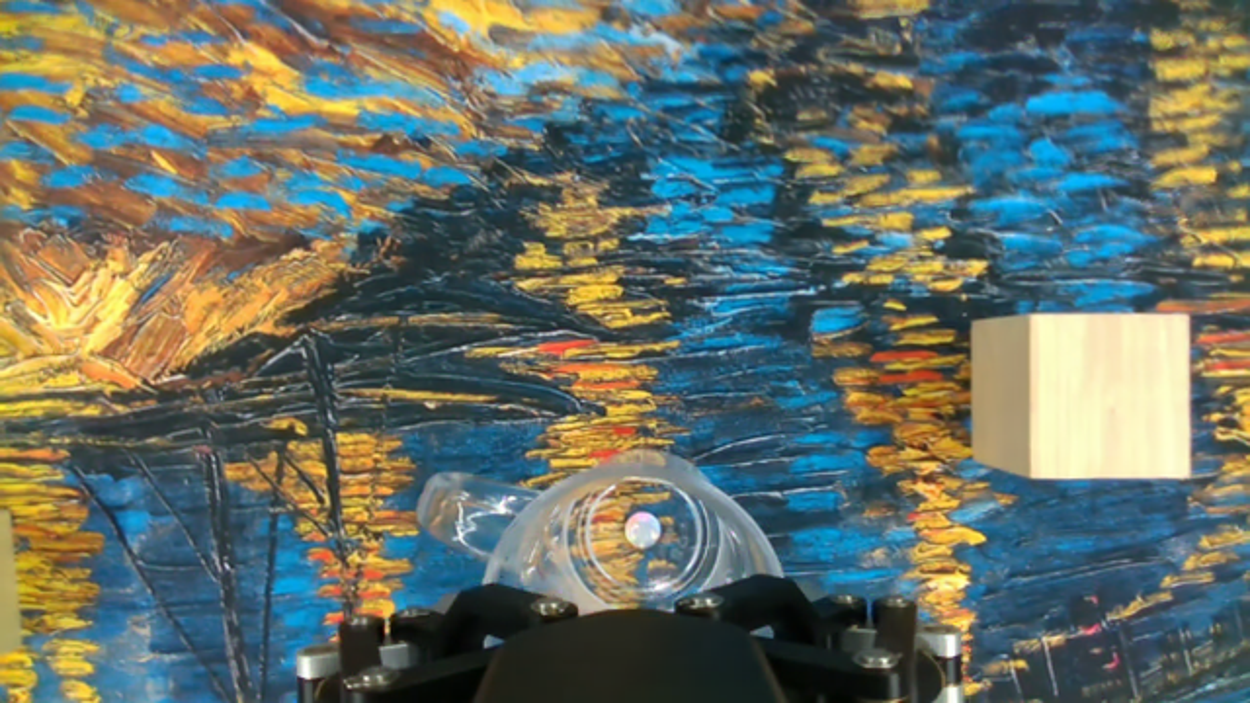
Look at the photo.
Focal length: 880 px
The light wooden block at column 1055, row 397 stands 58 millimetres high.
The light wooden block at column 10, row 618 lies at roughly 384 millimetres from the camera.
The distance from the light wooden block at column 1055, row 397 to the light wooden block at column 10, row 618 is 442 millimetres.
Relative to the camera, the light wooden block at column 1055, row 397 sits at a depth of 325 millimetres.
